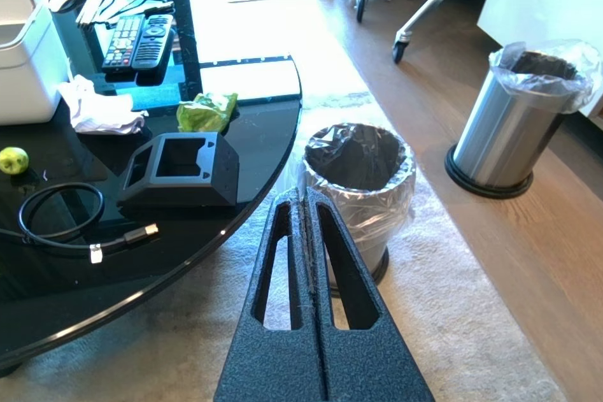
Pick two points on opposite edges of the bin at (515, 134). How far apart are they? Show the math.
Real size: about 40.3 cm
Edges: (489, 196), (557, 41)
Size in the image = sqrt((557 - 489)^2 + (196 - 41)^2) = 169 px
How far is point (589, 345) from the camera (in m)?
0.834
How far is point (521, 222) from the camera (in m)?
1.054
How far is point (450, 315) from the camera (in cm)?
88.1
